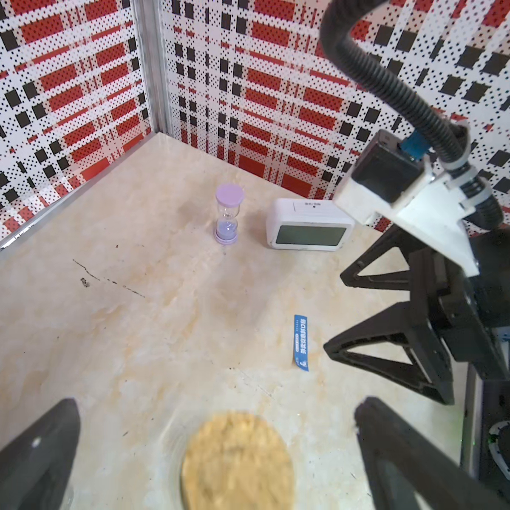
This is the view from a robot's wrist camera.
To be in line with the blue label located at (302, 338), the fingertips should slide 12.7 cm right.
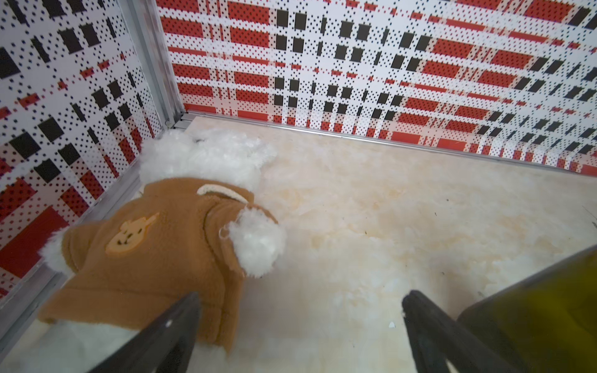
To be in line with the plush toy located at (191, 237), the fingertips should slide 7.5 cm left.
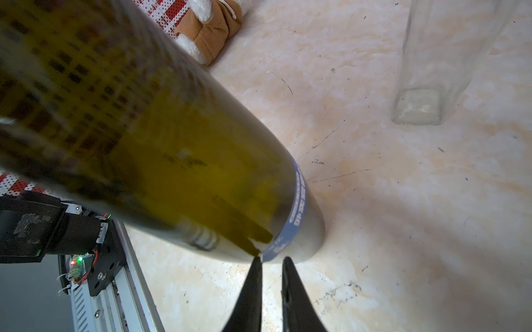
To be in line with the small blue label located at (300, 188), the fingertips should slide 1.7 cm right.
